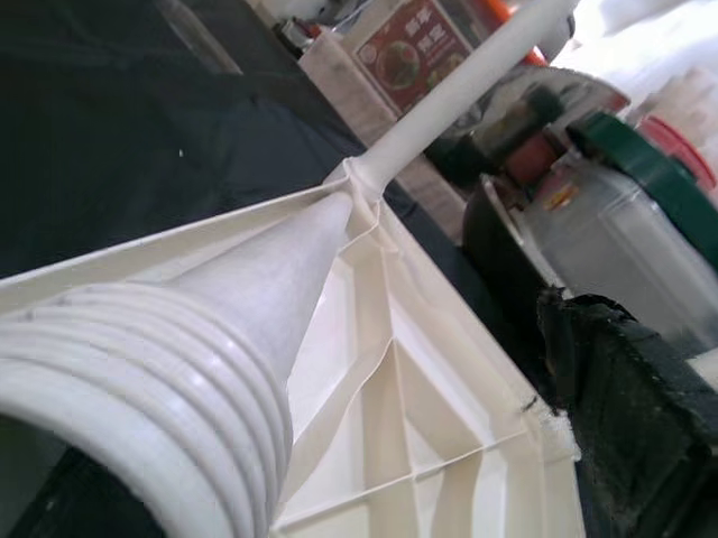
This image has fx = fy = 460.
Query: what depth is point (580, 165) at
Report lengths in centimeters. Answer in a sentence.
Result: Point (580, 165) has a depth from the camera of 74.2 centimeters.
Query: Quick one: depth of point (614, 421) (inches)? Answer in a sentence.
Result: The depth of point (614, 421) is 3.0 inches.
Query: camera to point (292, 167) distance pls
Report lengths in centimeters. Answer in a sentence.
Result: The z-distance from the camera to point (292, 167) is 42.1 centimeters.
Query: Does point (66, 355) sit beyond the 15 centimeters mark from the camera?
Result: No
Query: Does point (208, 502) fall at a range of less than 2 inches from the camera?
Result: No
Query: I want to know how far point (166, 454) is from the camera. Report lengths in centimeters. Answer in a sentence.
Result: From the lens, point (166, 454) is about 6.0 centimeters away.
